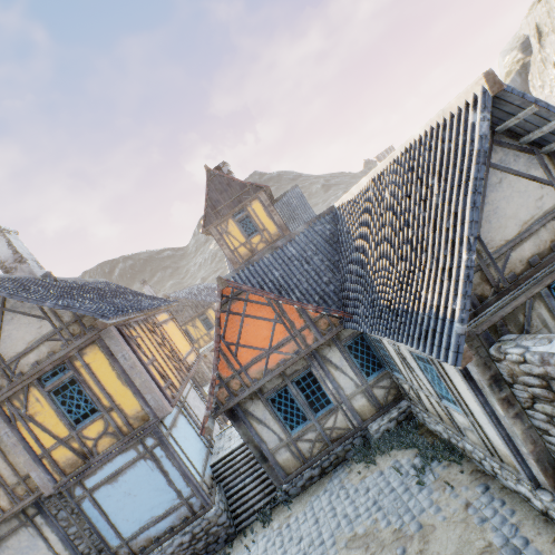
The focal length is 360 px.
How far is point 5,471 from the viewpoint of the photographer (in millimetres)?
10488

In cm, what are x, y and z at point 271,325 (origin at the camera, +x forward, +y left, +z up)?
(968, 16, -134)

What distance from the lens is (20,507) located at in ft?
34.3

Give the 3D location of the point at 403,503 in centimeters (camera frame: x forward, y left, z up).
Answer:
(757, -277, -493)

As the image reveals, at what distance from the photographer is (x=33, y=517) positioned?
11048mm

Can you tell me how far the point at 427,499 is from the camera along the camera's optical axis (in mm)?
7299

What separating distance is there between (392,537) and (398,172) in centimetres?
738

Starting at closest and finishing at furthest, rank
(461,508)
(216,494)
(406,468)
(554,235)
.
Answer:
(554,235) → (461,508) → (406,468) → (216,494)

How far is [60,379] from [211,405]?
4.50 metres

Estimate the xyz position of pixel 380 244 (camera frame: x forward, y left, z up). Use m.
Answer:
(7.96, -2.31, 0.72)

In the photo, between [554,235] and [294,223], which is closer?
[554,235]

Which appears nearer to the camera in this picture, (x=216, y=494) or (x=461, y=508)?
(x=461, y=508)

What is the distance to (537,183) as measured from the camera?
583 centimetres

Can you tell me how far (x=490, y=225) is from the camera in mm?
5730

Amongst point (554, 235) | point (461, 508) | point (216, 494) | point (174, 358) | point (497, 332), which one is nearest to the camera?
point (497, 332)

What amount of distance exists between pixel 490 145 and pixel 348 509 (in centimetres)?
829

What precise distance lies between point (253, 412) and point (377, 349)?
3.96m

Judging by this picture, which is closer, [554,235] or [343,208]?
[554,235]

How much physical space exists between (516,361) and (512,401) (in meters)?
0.96

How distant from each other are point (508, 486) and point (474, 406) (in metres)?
1.81

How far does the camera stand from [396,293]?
22.4ft

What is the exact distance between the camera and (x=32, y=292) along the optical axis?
9609 millimetres

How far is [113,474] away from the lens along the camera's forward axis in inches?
387
